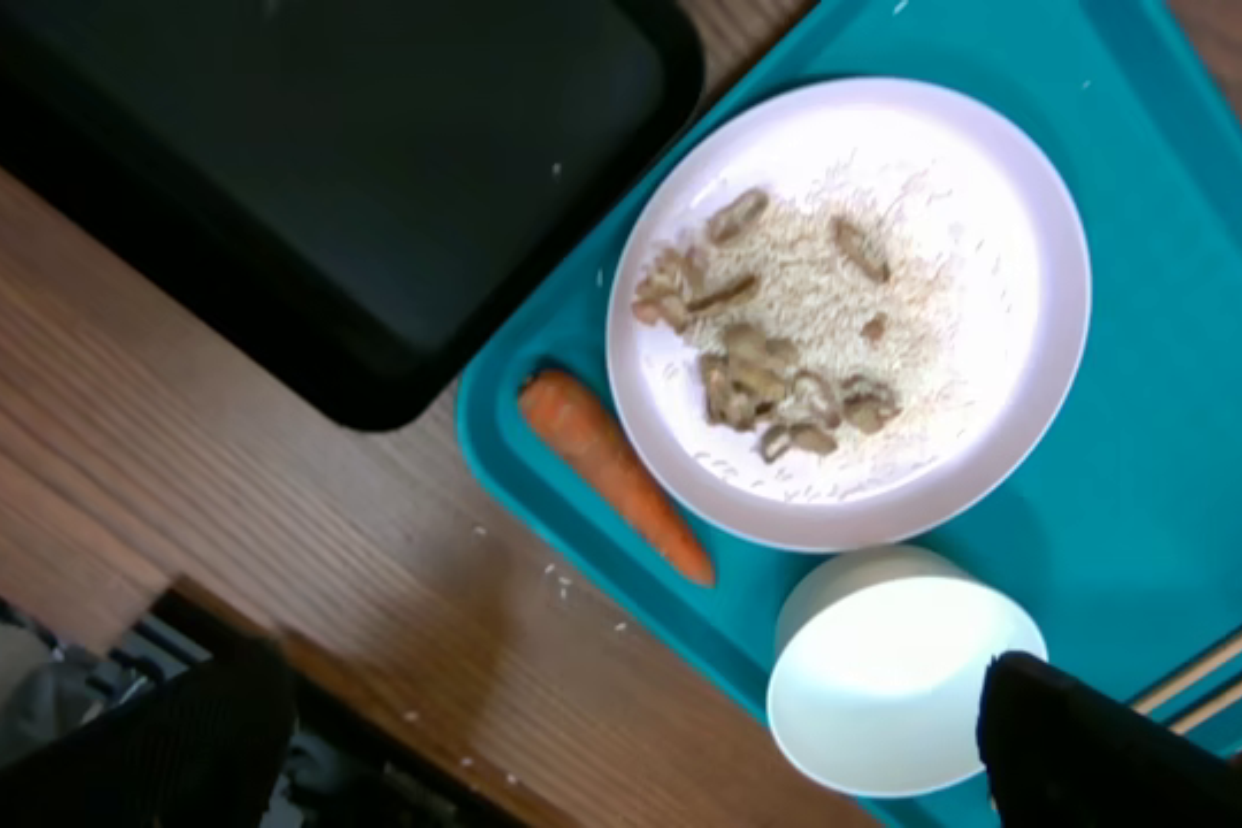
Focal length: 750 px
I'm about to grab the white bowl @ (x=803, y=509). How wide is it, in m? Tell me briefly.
That'd be about 0.187 m.

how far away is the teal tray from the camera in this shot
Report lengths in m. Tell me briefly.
Looks like 0.340 m.

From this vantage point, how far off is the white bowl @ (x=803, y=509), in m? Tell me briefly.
I'd estimate 0.327 m.

